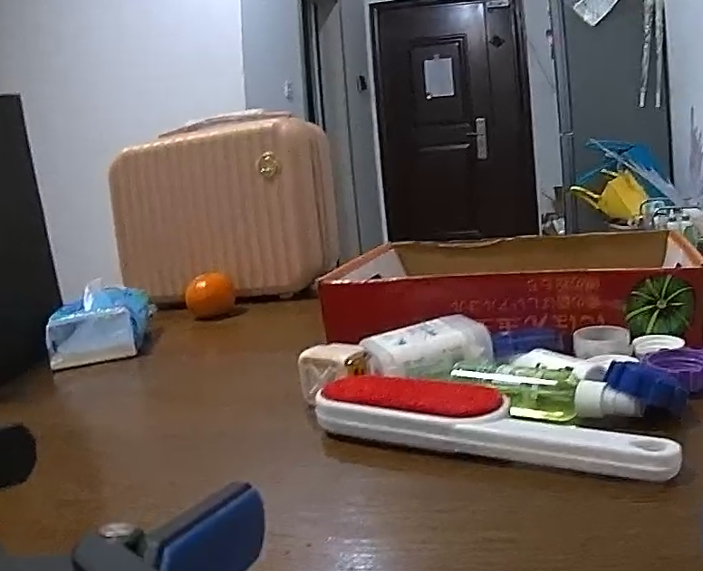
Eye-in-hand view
Depth to the red cardboard box at pixel (512,295), please. Use a full sentence. The camera is separated from the red cardboard box at pixel (512,295) by 21.0 inches.
Need to know the nearer one: the brown wooden worktop at pixel (485,548) or the white red-padded lint brush at pixel (485,426). Use a full sentence. In the depth comparison of the brown wooden worktop at pixel (485,548) and the white red-padded lint brush at pixel (485,426), the closer one is the brown wooden worktop.
Where along the depth axis is the surface at (326,399), counting from the camera? Use a full sentence. From the lens, the surface at (326,399) is about 17.0 inches away.
The surface at (656,235) is less than 20 inches from camera, true? Reply YES or NO. NO
Which object, the surface at (159,268) or the surface at (484,450), has more distance to the camera? Use a full sentence. Of the pair the surface at (159,268) and the surface at (484,450), the one farther out is the surface at (159,268).
Can you tell how far the surface at (679,76) is from the camera? Use a full sentence. The camera is separated from the surface at (679,76) by 104.8 inches.
